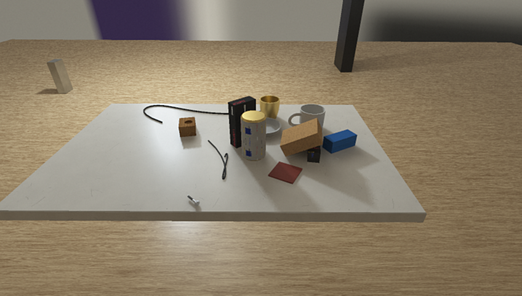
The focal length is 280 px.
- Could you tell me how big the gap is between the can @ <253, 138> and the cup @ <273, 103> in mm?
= 178
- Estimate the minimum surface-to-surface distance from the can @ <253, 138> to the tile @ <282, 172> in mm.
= 45
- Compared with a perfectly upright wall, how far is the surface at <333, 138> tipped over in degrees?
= 89
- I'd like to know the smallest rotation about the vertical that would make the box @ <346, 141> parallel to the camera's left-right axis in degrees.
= 29
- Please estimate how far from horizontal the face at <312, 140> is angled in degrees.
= 90
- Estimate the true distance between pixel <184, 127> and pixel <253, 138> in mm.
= 254
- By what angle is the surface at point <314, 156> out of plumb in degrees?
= 0
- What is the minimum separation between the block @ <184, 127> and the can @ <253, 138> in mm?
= 177
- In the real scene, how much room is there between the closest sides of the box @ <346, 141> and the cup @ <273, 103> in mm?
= 215
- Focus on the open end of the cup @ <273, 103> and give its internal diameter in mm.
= 63
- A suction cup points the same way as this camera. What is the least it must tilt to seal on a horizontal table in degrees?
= 58
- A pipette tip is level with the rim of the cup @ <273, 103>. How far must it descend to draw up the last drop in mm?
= 62
